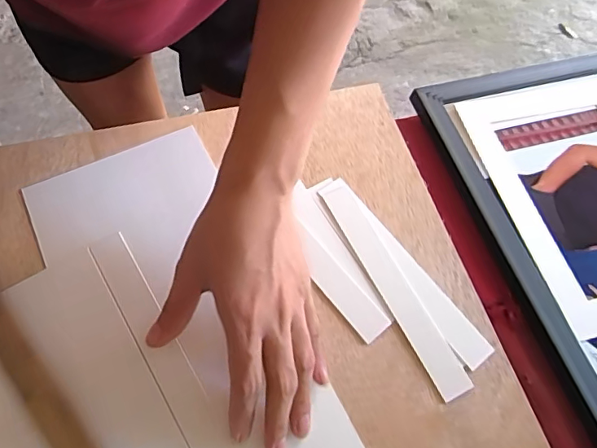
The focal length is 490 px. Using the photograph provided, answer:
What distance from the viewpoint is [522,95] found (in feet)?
1.567

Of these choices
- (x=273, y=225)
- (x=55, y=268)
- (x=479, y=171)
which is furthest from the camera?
(x=479, y=171)

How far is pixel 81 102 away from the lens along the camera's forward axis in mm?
597

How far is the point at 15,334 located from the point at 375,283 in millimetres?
262

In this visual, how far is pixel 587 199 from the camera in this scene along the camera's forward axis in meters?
0.459

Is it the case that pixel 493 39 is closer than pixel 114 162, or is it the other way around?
pixel 114 162

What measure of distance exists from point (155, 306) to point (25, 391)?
3.84 inches

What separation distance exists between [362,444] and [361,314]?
0.085 metres

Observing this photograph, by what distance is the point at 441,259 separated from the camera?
41.4cm

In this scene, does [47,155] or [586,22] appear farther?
[586,22]

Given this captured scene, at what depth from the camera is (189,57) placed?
510 millimetres

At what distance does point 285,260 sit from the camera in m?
0.318

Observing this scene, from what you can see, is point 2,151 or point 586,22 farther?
point 586,22

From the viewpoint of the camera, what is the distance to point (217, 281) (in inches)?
11.92

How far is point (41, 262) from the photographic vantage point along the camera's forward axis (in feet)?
1.181

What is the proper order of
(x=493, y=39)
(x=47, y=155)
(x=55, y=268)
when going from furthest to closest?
(x=493, y=39), (x=47, y=155), (x=55, y=268)

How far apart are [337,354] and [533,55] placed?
1572 mm

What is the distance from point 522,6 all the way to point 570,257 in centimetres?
154.9

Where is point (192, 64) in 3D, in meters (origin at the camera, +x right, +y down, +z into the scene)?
(-0.119, -0.178, 0.513)

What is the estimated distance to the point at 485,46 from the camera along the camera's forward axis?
5.220 ft

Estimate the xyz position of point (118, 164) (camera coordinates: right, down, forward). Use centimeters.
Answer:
(-15.7, -5.2, 40.3)

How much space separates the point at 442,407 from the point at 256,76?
26.3 centimetres

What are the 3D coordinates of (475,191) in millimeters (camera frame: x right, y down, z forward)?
(149, -30, 433)
